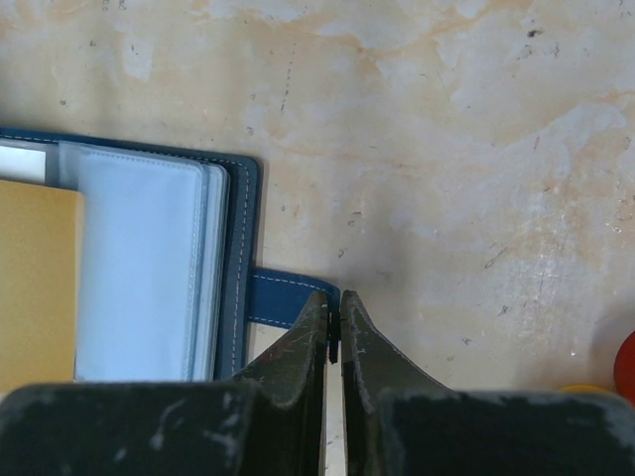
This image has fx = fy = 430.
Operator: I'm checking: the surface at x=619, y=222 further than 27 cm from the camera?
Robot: no
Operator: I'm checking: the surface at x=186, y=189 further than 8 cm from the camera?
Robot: yes
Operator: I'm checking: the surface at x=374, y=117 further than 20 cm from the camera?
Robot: no
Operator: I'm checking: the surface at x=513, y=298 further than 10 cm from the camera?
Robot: yes
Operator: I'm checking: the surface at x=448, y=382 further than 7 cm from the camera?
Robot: yes
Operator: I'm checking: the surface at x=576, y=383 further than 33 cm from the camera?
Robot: no
